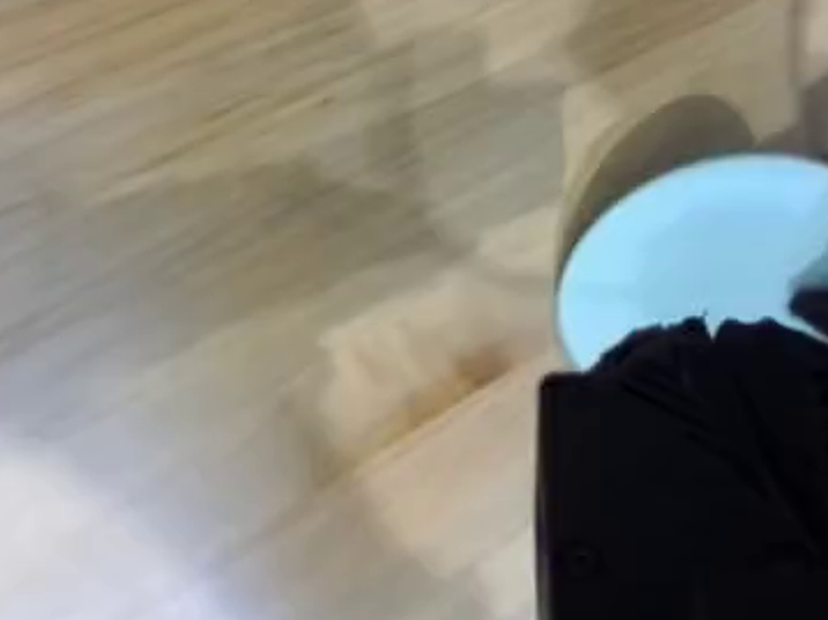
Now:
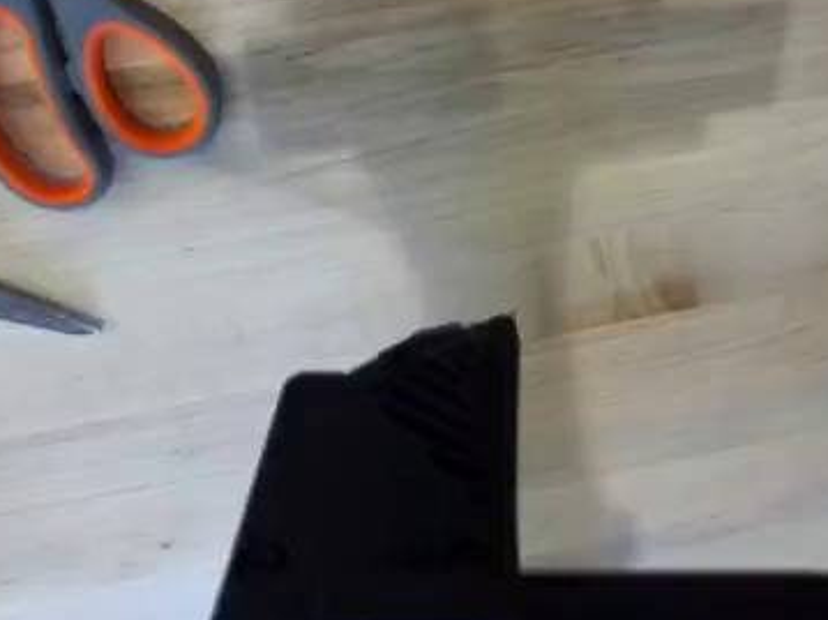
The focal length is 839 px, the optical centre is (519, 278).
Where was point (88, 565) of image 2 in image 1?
out of view
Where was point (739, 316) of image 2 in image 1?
[559, 359]
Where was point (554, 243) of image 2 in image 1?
[303, 373]
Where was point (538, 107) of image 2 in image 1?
[215, 207]
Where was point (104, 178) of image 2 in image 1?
out of view
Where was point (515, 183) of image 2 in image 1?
[216, 321]
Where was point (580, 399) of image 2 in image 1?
[395, 530]
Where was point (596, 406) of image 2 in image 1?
[418, 527]
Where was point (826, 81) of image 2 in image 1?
[602, 54]
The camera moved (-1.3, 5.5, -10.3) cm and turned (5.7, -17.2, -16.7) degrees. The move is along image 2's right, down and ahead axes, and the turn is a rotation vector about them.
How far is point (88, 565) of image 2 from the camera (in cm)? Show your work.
Same point in image 1: out of view, so can't triangulate
Depth ≈ 37.4 cm
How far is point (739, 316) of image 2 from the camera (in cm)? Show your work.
Same point in image 1: (559, 359)
Lens distortion: small
Without the rotation = (559, 359) rotated by (-5.7, 17.2, 16.7) degrees = (782, 498)
Shift in y = 498 − 316 = 182 px
Pixels from centre = 498 − 278 = 220 px
Depth = (focal length × move down − pixels from centre × move ahead) / shift = (839 × 5.5 − 220 × (-10.3)) / 182 = (4614.5 − (-2266)) / 182 = 6880.5 / 182 = 37.8 cm
